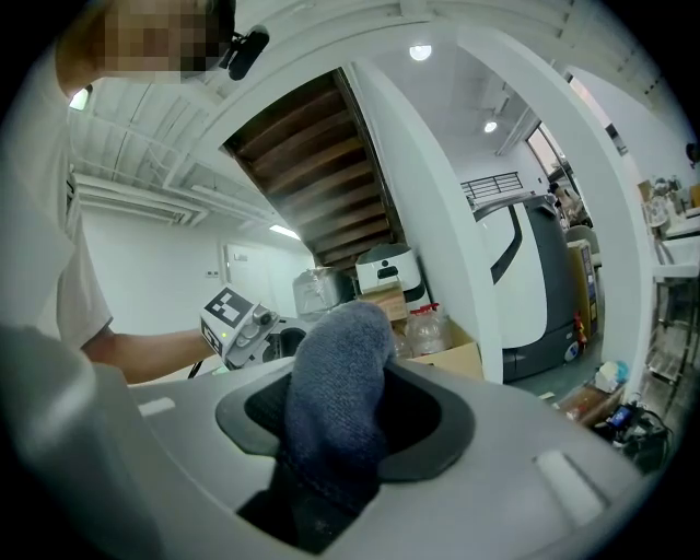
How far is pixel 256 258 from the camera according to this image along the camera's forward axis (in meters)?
2.93

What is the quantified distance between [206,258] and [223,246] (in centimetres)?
39.4

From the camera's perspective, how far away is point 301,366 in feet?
0.23

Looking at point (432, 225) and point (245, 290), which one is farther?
point (245, 290)

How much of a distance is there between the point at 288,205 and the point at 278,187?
0.25 m

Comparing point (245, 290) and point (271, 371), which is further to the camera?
point (245, 290)

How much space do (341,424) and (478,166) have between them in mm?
6969

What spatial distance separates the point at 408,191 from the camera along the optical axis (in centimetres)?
110.7

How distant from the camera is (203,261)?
197.1cm

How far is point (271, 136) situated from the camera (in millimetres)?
1213

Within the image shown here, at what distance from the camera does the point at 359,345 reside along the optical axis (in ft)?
0.26

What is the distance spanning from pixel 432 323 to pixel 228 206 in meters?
2.63

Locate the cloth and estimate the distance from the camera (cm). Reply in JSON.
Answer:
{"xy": [334, 388], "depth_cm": 6.7}

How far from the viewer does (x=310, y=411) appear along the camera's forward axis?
0.215 feet

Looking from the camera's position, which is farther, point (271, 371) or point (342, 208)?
point (342, 208)

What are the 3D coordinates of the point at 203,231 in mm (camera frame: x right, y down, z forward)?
(-2165, -690, 2032)

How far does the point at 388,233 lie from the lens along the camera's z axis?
2.25m

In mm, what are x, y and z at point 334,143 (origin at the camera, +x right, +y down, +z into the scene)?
(-115, -1313, 1382)
